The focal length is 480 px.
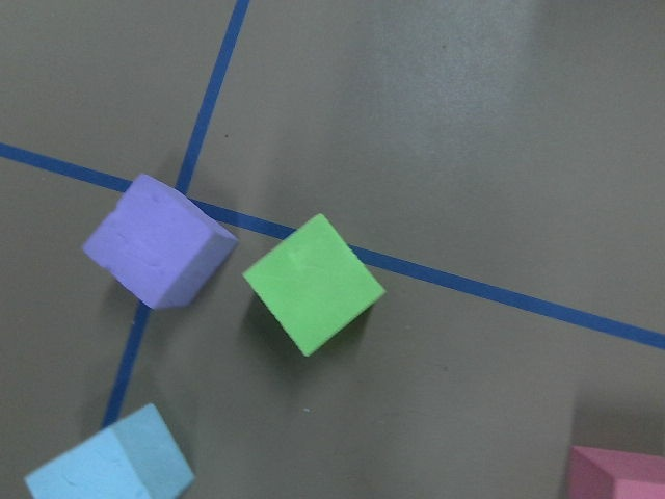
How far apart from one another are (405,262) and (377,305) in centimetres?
3.5

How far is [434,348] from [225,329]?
0.145m

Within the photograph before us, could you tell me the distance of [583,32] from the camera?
0.336 m

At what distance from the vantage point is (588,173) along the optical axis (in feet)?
1.073

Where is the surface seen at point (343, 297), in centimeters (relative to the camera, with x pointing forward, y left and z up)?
(26.2, -0.6, -2.7)

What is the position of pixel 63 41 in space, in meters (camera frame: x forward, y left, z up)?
(0.362, 0.204, 0.157)

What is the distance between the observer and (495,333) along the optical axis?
1.060ft

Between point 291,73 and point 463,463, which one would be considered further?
point 291,73

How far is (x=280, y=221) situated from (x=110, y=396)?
0.172 metres

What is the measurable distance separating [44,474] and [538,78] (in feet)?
1.301

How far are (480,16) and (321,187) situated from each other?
0.548 feet

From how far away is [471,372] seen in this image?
0.322 m

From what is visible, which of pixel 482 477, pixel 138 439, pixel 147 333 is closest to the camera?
pixel 138 439

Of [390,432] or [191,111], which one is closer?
[390,432]

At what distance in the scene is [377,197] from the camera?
0.335m

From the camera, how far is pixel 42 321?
13.62 inches

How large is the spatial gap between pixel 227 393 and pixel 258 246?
0.341ft

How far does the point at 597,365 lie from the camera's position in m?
0.317

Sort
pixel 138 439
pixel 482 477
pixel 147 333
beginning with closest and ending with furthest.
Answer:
pixel 138 439 → pixel 482 477 → pixel 147 333

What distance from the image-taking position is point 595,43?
33.4 cm

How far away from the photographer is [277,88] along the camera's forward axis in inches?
13.71

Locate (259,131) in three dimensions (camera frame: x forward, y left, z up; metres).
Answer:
(0.347, 0.053, 0.084)

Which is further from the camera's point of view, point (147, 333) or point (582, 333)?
point (147, 333)
